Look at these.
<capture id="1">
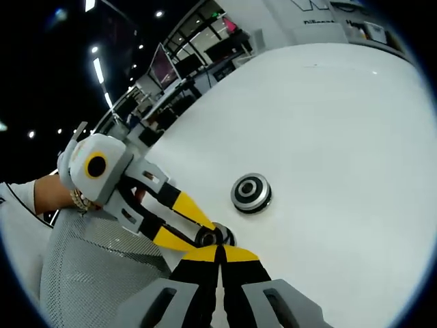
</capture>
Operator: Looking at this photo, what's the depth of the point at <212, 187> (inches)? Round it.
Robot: 8 in.
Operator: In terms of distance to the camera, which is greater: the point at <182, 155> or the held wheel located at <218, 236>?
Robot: The point at <182, 155>.
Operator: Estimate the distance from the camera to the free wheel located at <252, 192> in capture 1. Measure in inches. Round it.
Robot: 6 in.
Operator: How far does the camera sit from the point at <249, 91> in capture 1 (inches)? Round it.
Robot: 14 in.
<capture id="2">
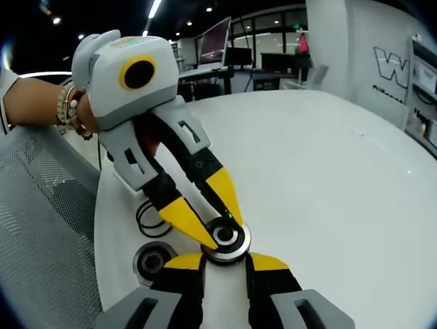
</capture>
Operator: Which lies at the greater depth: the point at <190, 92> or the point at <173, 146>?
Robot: The point at <190, 92>.
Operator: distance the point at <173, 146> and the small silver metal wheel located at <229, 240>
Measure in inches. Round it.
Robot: 4 in.
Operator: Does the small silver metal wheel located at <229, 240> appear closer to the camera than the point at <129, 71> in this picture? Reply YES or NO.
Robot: NO.
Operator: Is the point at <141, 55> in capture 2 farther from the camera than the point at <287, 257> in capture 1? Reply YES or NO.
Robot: NO.
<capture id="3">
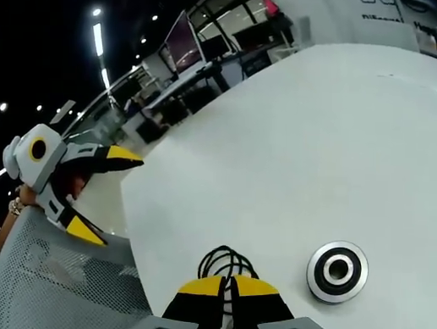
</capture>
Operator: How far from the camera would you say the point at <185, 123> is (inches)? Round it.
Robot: 20 in.
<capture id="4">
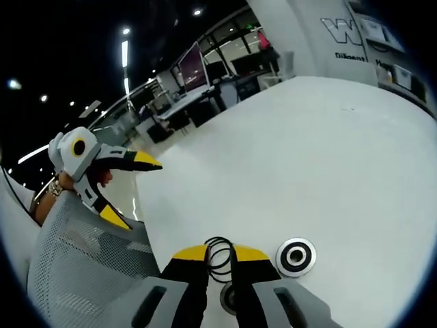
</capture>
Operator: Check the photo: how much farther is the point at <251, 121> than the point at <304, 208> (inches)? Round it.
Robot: 10 in.
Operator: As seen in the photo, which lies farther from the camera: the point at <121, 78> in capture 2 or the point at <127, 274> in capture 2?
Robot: The point at <127, 274> in capture 2.
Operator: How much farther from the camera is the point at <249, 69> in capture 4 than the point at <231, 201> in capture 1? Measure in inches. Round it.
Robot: 92 in.
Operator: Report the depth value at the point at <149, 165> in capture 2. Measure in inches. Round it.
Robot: 4 in.
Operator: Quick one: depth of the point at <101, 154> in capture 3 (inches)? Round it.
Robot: 8 in.
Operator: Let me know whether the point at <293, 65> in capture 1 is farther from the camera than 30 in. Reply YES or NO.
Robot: NO.
